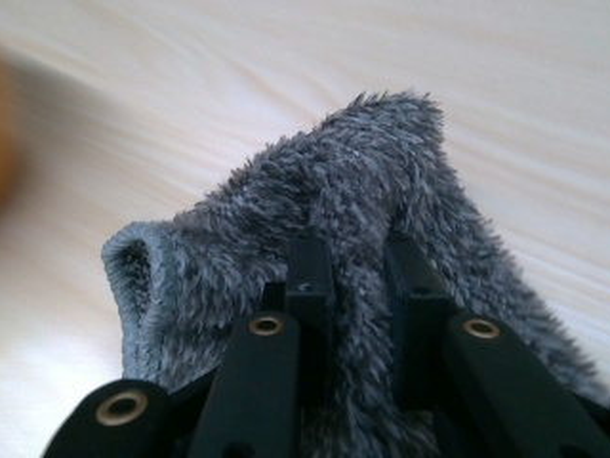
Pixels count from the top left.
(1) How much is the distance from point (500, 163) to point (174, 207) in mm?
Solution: Roughly 132 mm
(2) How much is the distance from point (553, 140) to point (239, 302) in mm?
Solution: Roughly 149 mm
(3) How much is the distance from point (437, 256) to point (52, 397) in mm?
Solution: Roughly 129 mm
